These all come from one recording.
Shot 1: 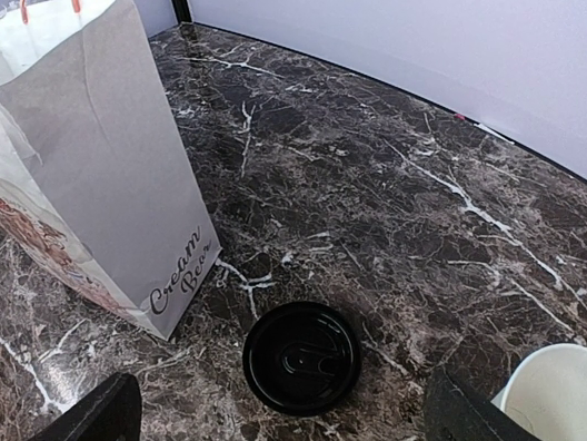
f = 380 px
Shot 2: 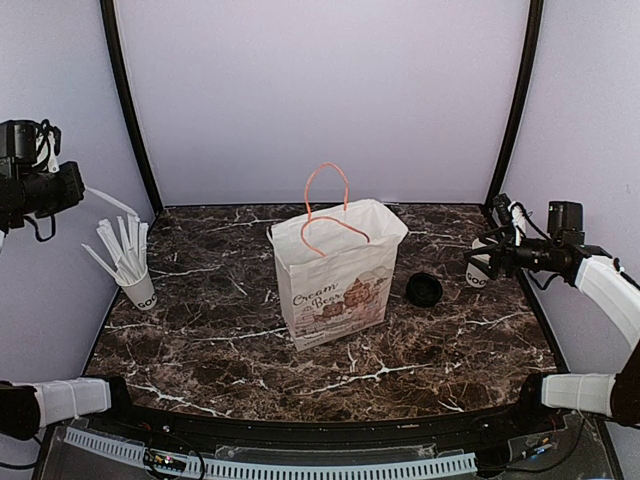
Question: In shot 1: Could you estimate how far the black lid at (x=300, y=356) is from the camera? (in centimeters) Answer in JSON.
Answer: {"estimate_cm": 29.2}

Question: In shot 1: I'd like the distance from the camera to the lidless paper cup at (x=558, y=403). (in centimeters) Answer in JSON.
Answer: {"estimate_cm": 18.6}

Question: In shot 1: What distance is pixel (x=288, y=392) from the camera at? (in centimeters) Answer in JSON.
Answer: {"estimate_cm": 27.1}

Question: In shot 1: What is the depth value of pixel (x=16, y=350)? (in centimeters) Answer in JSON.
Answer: {"estimate_cm": 32.3}

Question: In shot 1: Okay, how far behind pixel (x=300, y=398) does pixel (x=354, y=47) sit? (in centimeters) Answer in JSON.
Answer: {"estimate_cm": 33.0}

